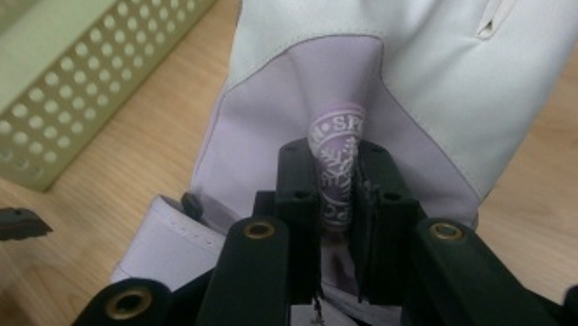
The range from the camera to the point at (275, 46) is 9.8cm.
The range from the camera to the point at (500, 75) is 10.2cm.
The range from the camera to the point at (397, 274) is 8.0cm.
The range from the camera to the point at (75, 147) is 31.1cm.
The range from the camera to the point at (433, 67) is 10.3cm.
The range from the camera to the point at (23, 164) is 27.9cm.
